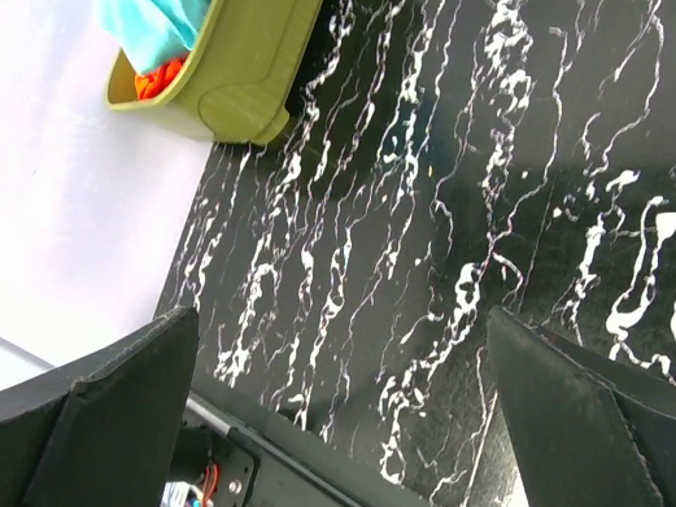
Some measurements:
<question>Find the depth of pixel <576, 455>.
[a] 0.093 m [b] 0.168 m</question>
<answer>[a] 0.093 m</answer>
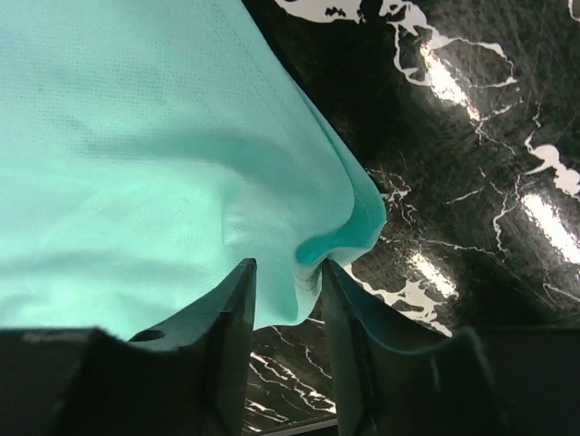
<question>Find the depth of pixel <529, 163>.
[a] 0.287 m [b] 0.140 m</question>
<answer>[b] 0.140 m</answer>
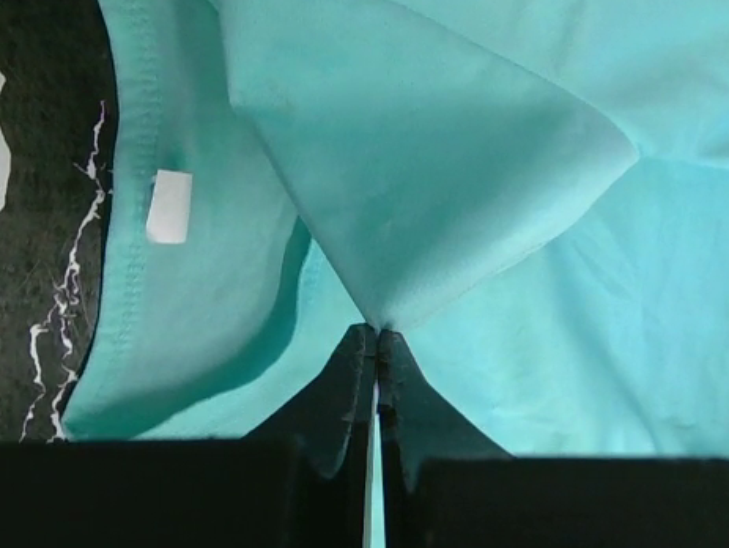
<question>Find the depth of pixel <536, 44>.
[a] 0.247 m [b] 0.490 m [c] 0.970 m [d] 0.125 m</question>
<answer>[a] 0.247 m</answer>
